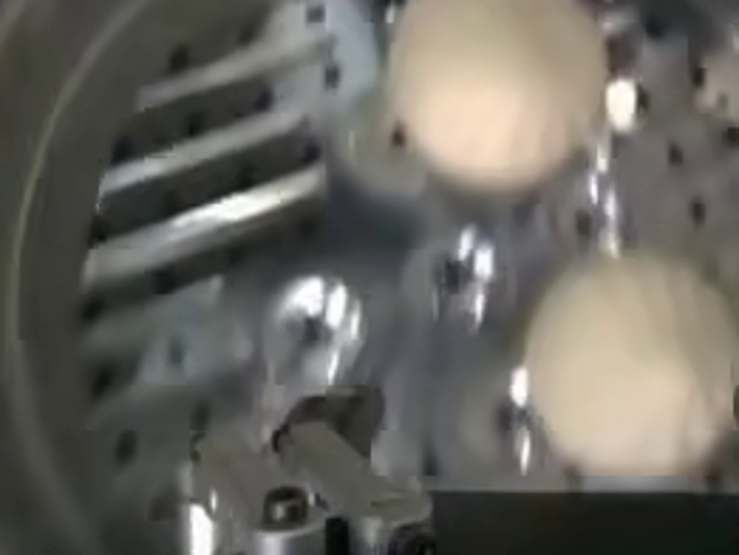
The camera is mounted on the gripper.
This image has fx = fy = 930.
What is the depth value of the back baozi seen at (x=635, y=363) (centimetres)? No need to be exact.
Roughly 28 cm
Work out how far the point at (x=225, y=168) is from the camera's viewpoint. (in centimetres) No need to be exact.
Roughly 33 cm
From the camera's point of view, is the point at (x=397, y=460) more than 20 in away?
No
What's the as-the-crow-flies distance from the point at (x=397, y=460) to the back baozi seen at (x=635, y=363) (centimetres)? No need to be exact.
Roughly 9 cm
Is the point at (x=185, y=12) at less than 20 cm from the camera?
No
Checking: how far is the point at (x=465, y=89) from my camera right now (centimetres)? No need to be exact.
Roughly 29 cm
